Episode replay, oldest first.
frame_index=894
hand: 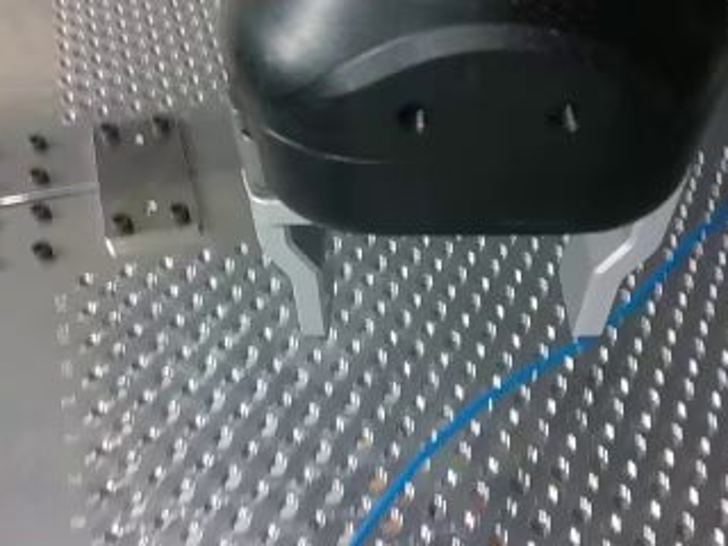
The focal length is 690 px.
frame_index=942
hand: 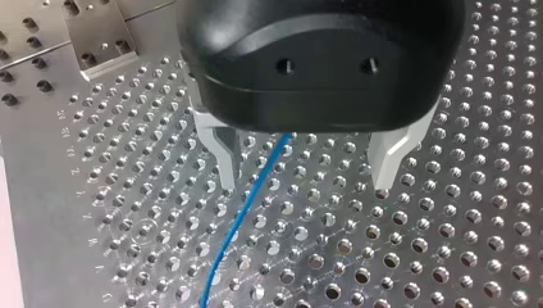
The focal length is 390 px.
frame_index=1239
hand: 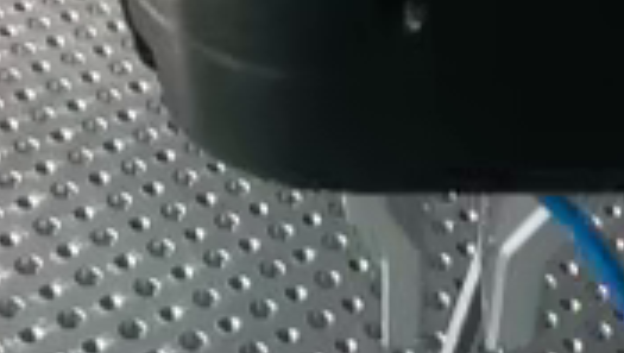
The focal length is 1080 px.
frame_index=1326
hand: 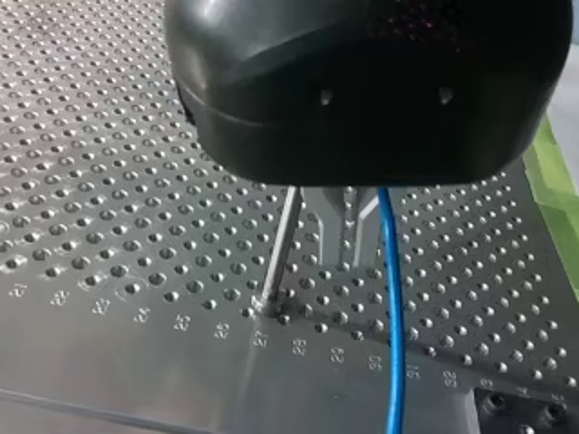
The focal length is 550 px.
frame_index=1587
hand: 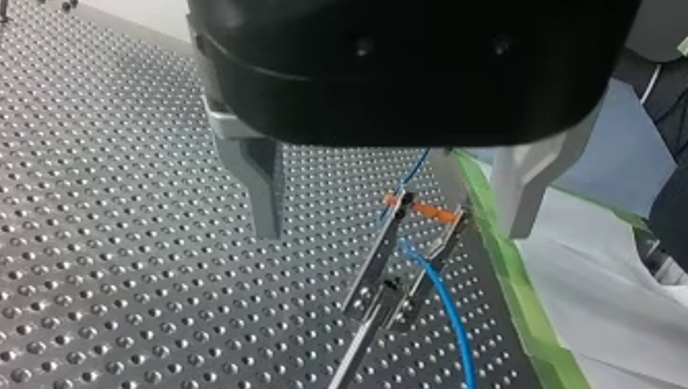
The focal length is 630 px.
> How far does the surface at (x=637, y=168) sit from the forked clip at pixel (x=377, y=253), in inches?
39.4 in
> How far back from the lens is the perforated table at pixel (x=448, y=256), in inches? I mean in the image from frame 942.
9.2 in
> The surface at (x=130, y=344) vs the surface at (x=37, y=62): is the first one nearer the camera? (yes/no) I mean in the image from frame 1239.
Yes
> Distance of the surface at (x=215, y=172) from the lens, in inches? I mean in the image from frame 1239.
16.6 in
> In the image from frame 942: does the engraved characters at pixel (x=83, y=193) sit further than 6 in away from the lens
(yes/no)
Yes
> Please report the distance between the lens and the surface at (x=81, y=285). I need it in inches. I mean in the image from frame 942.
9.6 in
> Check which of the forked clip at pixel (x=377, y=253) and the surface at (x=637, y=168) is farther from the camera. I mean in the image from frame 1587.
The surface at (x=637, y=168)
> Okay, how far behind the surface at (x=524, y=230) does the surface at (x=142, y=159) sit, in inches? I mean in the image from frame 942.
1.9 in
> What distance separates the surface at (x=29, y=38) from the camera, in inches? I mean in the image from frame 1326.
18.2 in
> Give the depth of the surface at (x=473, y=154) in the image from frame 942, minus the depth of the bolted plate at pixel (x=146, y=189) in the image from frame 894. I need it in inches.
-5.5 in
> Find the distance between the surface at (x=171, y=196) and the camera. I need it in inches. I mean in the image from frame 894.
15.8 in
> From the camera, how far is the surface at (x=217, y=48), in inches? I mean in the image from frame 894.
19.9 in
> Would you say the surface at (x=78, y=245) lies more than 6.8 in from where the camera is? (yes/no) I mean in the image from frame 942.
Yes
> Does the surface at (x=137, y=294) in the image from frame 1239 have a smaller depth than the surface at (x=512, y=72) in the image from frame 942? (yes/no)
No
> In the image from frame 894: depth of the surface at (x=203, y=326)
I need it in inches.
13.8 in
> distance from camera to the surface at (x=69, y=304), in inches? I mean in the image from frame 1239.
14.2 in
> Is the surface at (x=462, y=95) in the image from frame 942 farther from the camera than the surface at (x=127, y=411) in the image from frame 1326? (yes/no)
Yes
